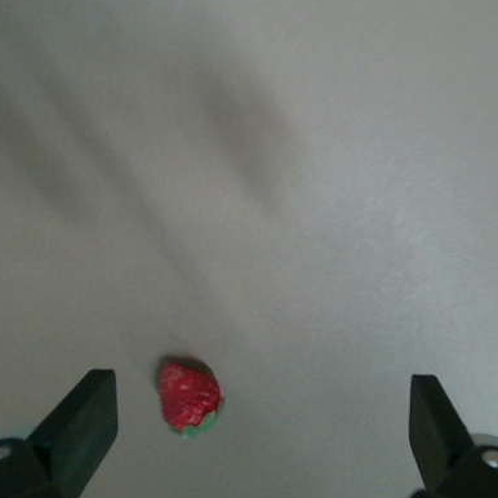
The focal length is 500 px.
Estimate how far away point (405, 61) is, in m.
0.227
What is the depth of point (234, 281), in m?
0.251
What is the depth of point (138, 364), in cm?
25.9
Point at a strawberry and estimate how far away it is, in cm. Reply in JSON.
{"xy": [191, 396], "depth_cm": 24.7}
